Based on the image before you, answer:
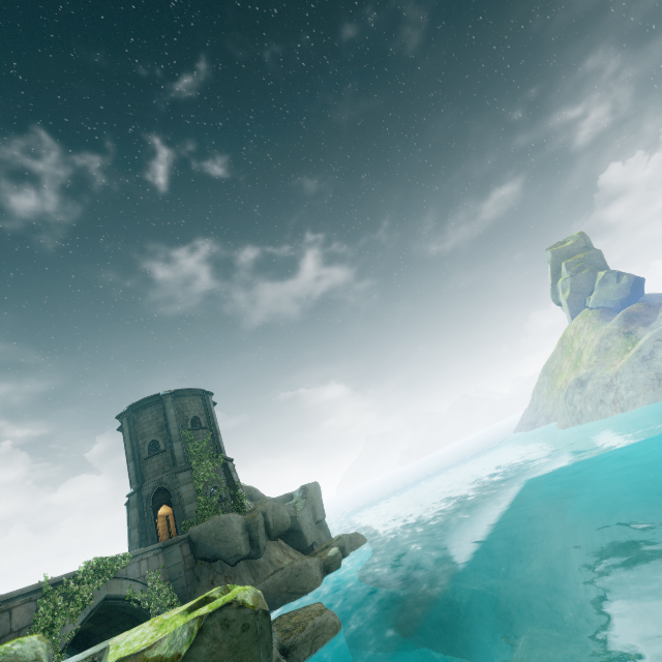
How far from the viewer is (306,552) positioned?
76.2ft

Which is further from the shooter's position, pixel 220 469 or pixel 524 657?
pixel 220 469

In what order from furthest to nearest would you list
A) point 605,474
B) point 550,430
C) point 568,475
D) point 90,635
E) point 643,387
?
point 550,430 → point 568,475 → point 643,387 → point 605,474 → point 90,635

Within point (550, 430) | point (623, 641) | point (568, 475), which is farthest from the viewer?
point (550, 430)

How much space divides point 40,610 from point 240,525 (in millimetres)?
10499

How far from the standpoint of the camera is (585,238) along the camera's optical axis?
57.4 meters

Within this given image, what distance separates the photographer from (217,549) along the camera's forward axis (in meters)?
18.4

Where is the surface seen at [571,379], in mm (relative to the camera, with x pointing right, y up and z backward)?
(33990, -6798, -46781)

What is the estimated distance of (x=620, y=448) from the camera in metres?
24.3

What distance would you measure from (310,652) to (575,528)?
2195 centimetres

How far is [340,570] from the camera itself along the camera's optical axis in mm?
19375

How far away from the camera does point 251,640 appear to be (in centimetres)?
626

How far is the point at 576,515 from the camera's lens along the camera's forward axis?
2302 cm

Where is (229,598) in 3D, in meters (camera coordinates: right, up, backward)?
(-2.01, -5.26, -6.52)

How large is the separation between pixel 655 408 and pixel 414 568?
33.7 m

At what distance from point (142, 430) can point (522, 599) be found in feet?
94.2

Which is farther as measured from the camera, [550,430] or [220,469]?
[550,430]

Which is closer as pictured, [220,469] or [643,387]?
[220,469]

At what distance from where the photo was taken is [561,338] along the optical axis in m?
56.3

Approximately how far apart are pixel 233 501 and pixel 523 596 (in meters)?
21.0

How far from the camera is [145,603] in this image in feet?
47.0

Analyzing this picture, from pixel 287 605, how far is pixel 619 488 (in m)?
22.1

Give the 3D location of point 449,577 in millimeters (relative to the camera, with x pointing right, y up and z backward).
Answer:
(10175, -21195, -28438)
